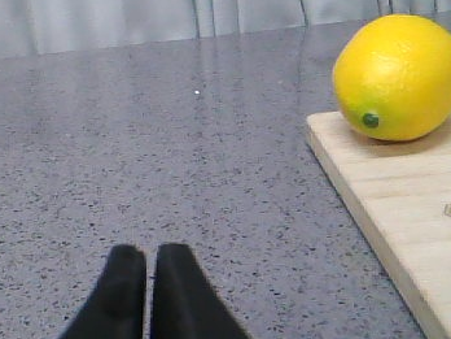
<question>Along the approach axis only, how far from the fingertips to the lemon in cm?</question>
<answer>22.3</answer>
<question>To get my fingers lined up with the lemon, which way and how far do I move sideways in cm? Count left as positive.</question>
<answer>-13.4</answer>
